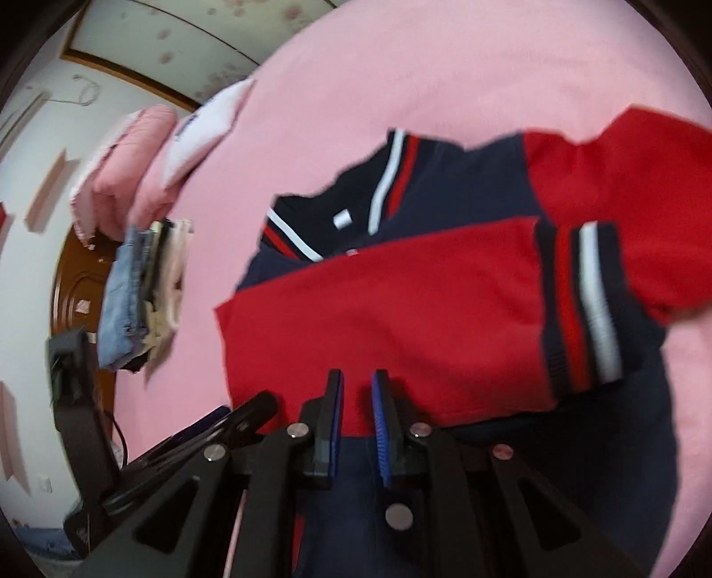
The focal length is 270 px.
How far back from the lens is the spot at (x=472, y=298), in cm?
Estimated at 11.5 centimeters.
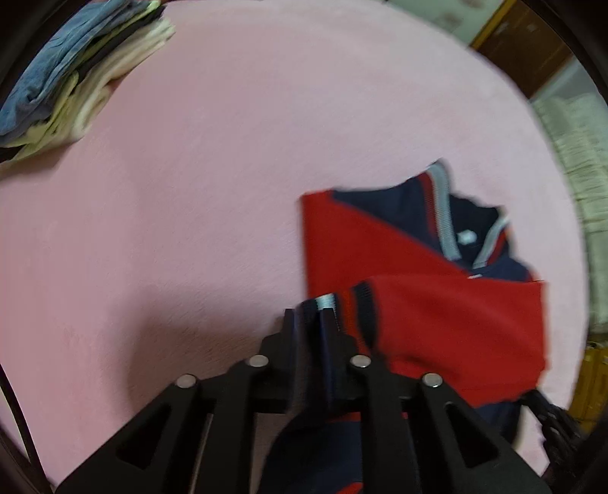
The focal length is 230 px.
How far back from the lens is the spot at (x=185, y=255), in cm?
Estimated at 12.9 centimeters.
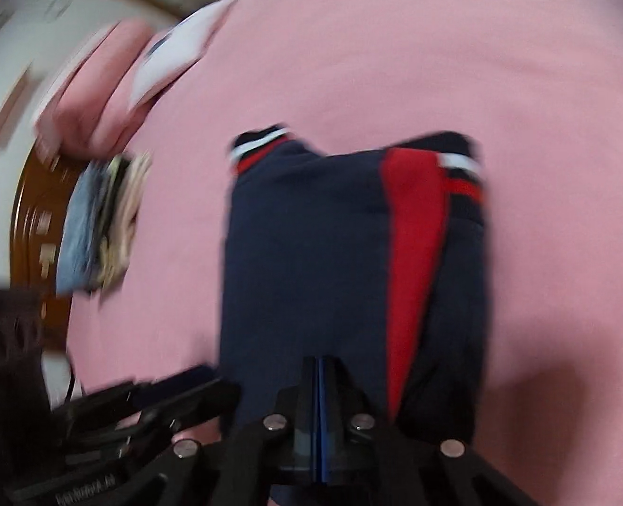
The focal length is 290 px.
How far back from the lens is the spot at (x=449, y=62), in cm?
Estimated at 15.8 centimeters.
